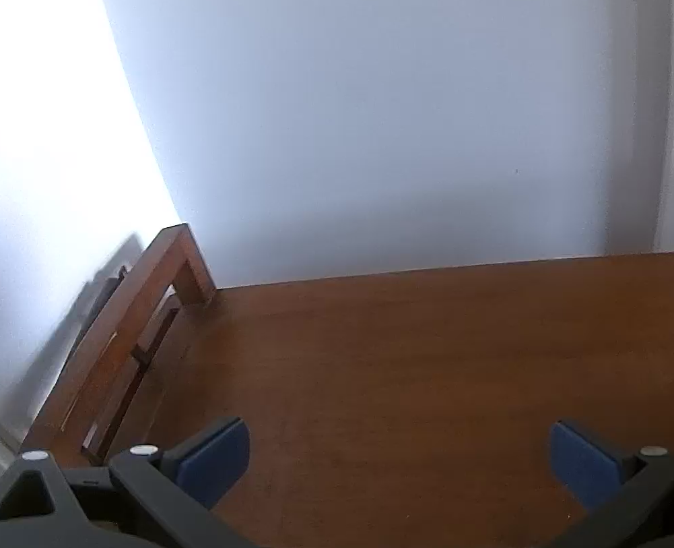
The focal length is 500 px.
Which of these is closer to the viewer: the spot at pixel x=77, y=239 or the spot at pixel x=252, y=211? spot at pixel x=77, y=239
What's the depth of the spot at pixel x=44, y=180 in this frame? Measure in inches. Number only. 15.9
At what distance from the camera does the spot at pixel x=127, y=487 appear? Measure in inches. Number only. 3.2
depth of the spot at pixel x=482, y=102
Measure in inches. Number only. 18.5
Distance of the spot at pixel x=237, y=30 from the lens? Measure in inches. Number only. 18.4
